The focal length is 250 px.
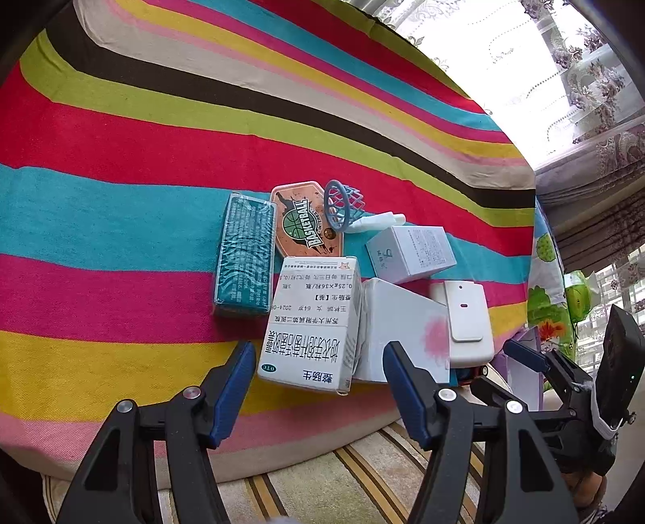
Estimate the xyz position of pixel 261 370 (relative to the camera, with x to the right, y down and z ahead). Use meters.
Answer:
(-0.027, 0.044, 0.111)

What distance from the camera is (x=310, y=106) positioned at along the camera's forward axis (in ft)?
0.822

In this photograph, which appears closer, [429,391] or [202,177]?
[429,391]

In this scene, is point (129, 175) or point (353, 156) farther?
point (353, 156)

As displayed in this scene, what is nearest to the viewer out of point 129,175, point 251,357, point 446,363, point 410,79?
point 251,357

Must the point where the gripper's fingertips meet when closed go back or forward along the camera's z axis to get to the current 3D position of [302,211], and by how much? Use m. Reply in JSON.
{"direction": "forward", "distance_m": 0.040}

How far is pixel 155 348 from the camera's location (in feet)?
0.370

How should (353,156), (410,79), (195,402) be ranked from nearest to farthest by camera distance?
(195,402) < (353,156) < (410,79)

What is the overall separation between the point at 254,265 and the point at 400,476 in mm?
169

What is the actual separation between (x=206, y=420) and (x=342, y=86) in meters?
0.444

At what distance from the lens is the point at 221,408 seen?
2.79 inches

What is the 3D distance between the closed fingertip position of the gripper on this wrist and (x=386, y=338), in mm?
45

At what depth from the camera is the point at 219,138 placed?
0.573ft

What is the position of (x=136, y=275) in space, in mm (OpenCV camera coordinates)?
(-106, -2, 118)

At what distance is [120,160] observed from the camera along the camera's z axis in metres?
0.122

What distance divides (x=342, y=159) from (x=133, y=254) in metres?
0.214

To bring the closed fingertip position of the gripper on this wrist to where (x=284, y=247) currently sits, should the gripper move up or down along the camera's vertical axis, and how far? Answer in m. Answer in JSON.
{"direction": "up", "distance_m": 0.056}

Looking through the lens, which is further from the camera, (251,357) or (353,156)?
(353,156)

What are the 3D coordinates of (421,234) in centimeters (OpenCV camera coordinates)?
(8.9, -3.8, 20.0)

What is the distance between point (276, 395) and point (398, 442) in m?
0.106

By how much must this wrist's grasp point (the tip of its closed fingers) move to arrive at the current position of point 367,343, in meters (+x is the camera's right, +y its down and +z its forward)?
(0.029, 0.003, 0.009)

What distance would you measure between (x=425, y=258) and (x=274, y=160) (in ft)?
0.503

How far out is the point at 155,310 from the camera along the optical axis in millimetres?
119

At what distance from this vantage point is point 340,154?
9.55 inches

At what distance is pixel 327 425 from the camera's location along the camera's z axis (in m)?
0.145

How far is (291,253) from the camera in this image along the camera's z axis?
162mm

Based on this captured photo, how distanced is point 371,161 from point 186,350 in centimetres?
26.9
